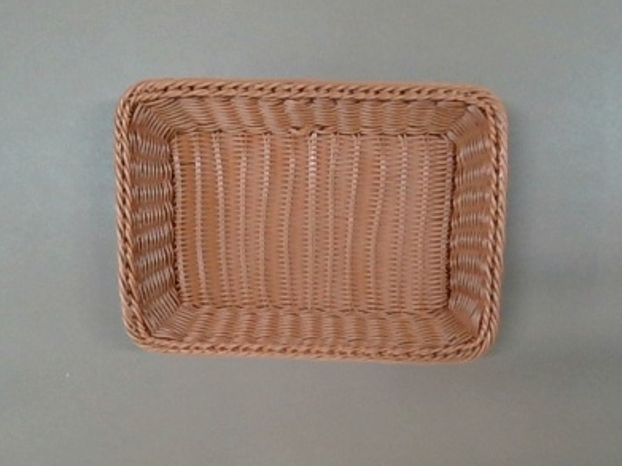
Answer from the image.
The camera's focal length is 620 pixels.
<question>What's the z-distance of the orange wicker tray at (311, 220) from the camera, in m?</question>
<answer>roughly 0.603m</answer>
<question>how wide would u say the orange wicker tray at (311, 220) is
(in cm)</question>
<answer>roughly 24.3cm</answer>
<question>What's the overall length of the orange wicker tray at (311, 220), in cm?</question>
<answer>roughly 34.5cm</answer>
